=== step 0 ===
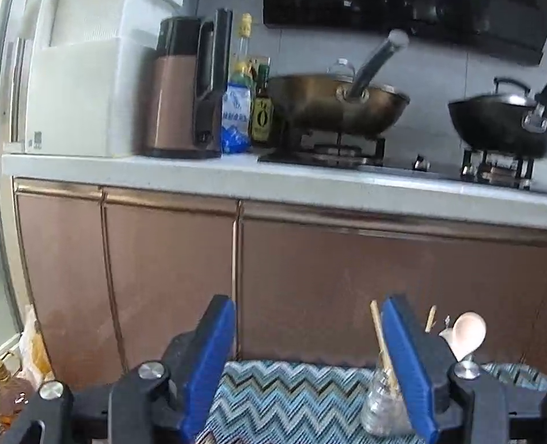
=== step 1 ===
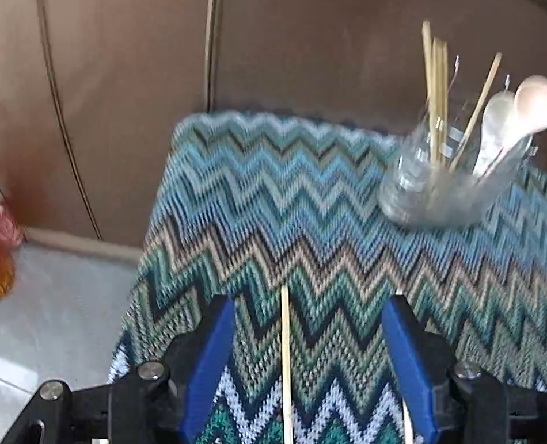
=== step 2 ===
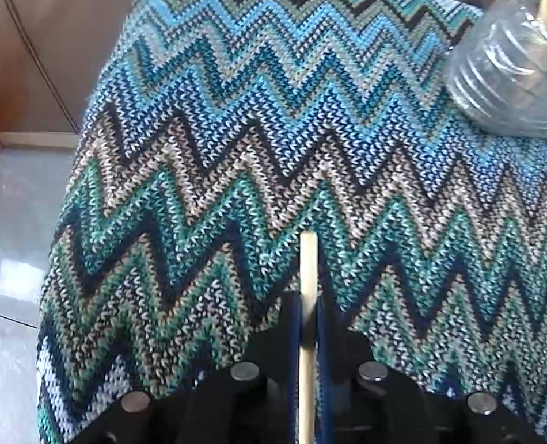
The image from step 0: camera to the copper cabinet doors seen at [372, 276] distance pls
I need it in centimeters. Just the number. 54.1
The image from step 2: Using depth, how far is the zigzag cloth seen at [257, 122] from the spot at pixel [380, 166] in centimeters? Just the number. 7.4
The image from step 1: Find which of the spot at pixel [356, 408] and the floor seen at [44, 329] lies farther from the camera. floor seen at [44, 329]
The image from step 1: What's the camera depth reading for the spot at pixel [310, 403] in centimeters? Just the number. 24.0
